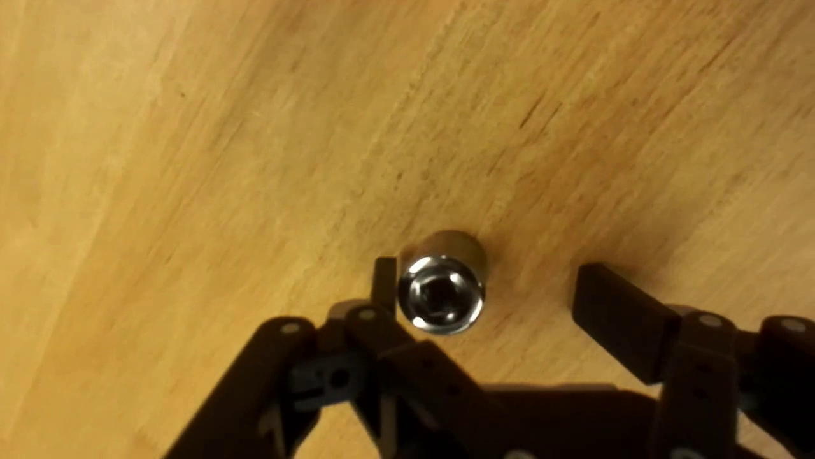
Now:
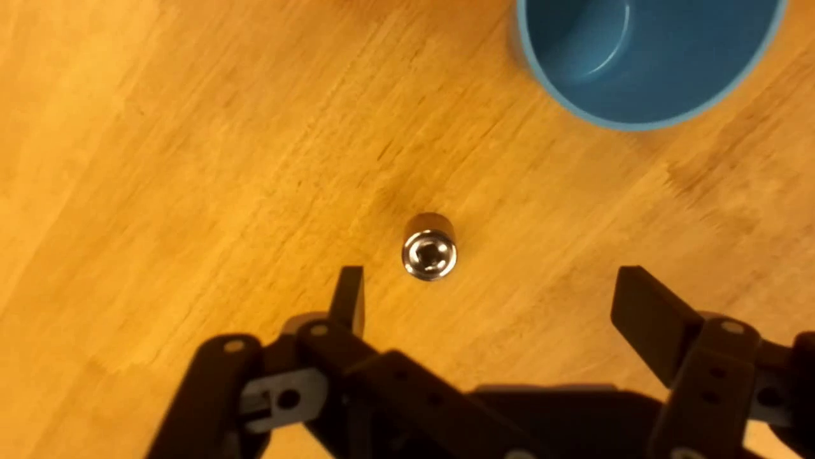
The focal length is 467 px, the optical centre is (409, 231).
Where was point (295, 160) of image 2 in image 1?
[392, 141]
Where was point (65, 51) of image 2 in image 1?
[86, 21]
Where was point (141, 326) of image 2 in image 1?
[195, 388]
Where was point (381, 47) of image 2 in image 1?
out of view
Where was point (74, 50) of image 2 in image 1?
[97, 18]
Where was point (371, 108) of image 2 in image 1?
[508, 44]
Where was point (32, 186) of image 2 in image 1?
[59, 208]
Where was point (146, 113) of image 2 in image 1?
[188, 94]
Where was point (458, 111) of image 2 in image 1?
[659, 31]
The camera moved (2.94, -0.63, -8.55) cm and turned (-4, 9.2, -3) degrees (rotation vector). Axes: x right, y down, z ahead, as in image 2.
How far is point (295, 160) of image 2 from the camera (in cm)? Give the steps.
Match in image 1: (392, 141)
Lens distortion: small
Without the rotation = (392, 141) rotated by (4, -9.2, 3) degrees = (321, 102)
Parallax in y = 102 - 160 = -58 px
Pixels from centre = 102 - 231 = -129 px
Depth = (focal length · move down - pixels from centre · move ahead) / parallax = (467 · (-0.63) - (-129) · (-8.55)) / (-58) = (-294.21 - 1102.95) / (-58) = -1397.16 / (-58) = 24.1 cm
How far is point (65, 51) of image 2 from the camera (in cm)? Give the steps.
Match in image 1: (86, 21)
Lens distortion: small
Without the rotation = (86, 21) rotated by (4, -9.2, 3) degrees = (-41, -76)
Parallax in y = -76 - 51 = -127 px
Pixels from centre = -76 - 231 = -307 px
Depth = (focal length · move down - pixels from centre · move ahead) / parallax = (467 · (-0.63) - (-307) · (-8.55)) / (-127) = (-294.21 - 2624.85) / (-127) = -2919.06 / (-127) = 23.0 cm
